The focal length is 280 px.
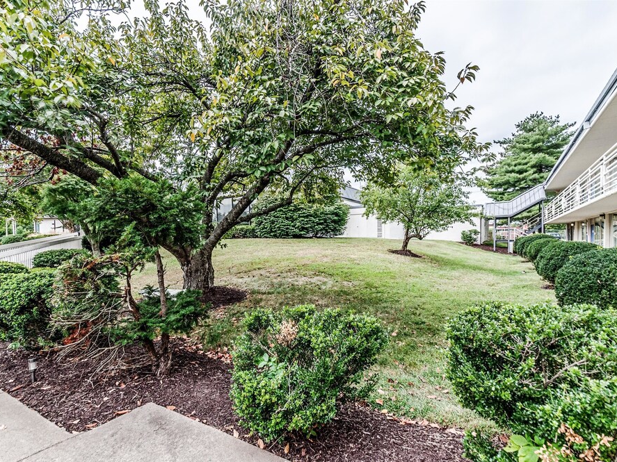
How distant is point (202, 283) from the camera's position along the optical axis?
6559 mm

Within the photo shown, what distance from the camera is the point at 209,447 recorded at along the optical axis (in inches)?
86.1

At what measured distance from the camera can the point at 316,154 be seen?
6157 millimetres

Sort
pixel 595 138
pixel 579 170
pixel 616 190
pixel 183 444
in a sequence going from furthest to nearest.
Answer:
pixel 579 170 → pixel 595 138 → pixel 616 190 → pixel 183 444

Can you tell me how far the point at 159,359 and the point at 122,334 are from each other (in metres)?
0.60

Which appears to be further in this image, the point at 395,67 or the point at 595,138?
the point at 595,138

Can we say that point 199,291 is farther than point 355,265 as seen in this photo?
No

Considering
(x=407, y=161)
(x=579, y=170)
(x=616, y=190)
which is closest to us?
(x=407, y=161)

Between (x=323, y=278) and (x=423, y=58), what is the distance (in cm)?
620

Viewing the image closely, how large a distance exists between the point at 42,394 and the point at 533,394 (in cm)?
452

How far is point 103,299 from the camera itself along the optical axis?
315cm

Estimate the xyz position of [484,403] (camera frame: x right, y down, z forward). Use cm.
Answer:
(118, 115, 185)

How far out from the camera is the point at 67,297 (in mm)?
3029

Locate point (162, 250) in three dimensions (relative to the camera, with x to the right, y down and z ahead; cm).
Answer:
(-767, 103, 1518)

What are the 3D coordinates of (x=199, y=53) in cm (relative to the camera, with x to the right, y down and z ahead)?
(-220, -362, 581)

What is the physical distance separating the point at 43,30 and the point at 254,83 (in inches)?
87.0

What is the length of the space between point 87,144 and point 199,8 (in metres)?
3.45

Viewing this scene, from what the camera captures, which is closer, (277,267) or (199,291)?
(199,291)

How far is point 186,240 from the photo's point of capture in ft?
11.7

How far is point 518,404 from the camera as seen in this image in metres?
1.67

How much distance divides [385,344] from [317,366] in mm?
689

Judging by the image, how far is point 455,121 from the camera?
12.9ft

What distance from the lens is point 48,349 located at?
11.8ft
